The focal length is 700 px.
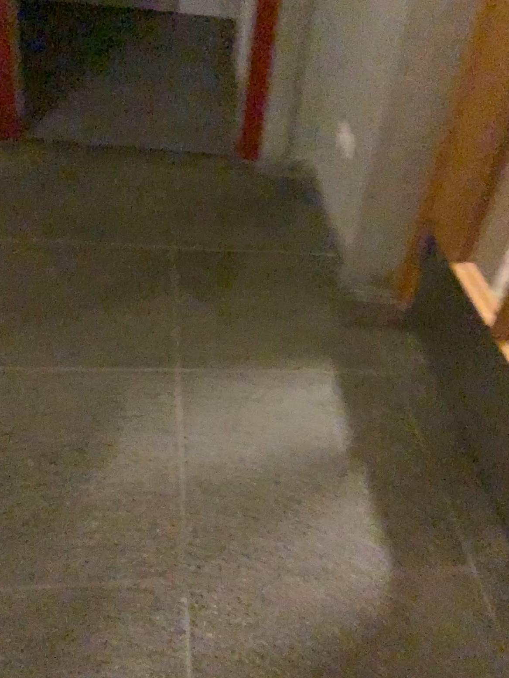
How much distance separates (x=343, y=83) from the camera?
2700 mm

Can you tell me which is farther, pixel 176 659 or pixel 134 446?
pixel 134 446

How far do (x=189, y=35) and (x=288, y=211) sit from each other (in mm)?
2305

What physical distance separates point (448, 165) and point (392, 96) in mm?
269

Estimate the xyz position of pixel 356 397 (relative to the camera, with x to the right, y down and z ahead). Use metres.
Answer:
(0.30, 0.17, 2.07)

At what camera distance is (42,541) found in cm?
156

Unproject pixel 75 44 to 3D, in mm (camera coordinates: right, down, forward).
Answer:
(-1077, -1773, 4206)

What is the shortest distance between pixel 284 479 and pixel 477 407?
570 mm

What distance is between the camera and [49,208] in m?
2.69

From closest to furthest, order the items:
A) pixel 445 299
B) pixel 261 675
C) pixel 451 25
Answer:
pixel 261 675
pixel 451 25
pixel 445 299

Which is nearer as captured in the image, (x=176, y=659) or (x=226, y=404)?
(x=176, y=659)

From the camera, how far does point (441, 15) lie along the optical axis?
6.32 feet

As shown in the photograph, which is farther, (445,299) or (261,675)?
(445,299)

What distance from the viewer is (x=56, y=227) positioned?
259 cm

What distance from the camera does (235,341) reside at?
7.23 feet

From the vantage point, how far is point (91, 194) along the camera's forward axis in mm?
2816

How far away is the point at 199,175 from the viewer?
10.1 ft

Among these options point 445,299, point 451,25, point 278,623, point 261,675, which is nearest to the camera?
point 261,675

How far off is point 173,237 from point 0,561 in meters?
1.44

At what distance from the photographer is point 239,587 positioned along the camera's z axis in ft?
5.02

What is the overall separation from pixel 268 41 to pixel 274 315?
1308 mm

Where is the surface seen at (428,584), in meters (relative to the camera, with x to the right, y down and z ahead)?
(0.40, 0.56, 1.60)

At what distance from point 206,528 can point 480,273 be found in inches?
54.0
